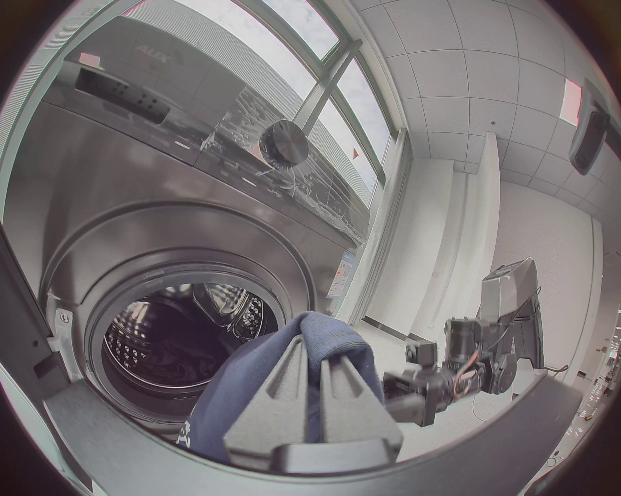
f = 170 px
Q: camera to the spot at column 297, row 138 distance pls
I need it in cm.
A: 18.7 centimeters
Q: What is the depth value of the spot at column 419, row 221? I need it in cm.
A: 220.8 centimeters
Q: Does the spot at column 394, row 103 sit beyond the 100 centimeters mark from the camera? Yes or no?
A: Yes
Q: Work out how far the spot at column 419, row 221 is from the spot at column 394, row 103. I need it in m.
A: 1.685 meters
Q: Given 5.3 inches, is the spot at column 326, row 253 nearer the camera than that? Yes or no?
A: No
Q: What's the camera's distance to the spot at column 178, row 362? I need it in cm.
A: 27.5 centimeters
